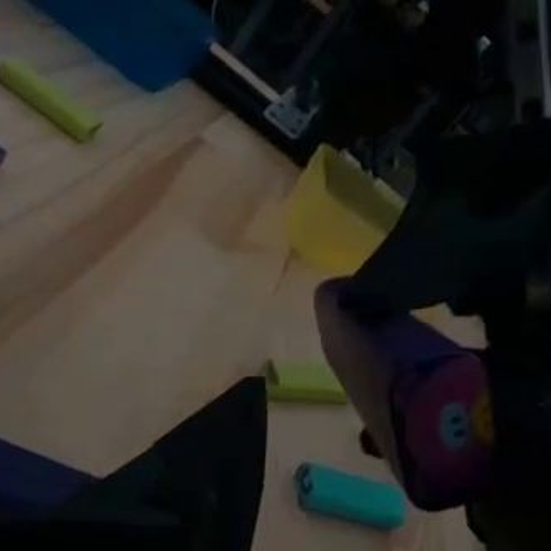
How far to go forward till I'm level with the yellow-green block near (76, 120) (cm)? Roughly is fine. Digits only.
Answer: 34
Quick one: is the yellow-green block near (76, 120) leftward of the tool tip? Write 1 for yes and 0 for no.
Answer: 1
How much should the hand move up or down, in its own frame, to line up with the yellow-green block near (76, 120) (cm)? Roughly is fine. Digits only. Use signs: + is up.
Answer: 5
